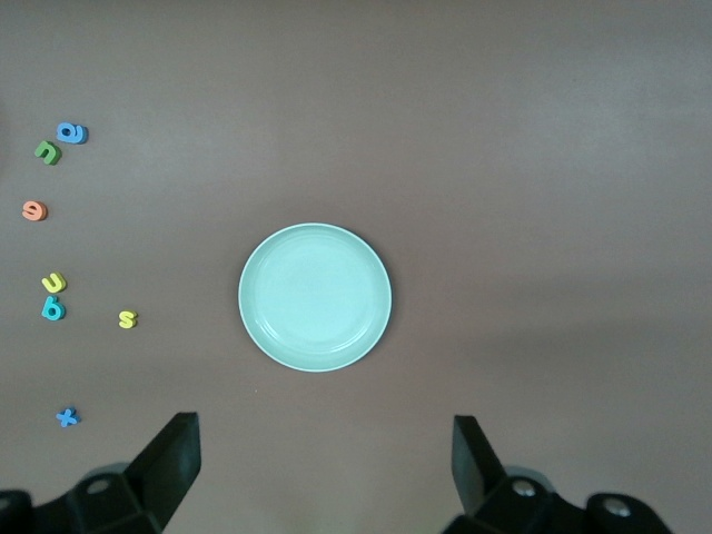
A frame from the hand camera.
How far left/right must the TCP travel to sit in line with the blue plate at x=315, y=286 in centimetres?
left 4
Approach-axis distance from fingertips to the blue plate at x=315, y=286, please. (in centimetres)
41
